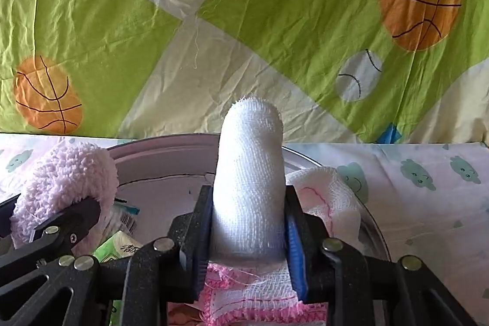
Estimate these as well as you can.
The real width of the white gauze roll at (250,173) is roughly 3.0 centimeters.
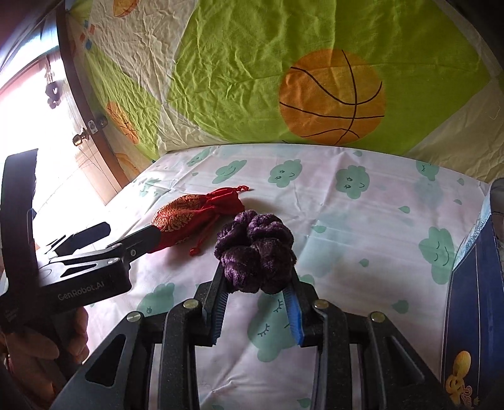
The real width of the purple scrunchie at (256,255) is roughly 4.8 centimeters.
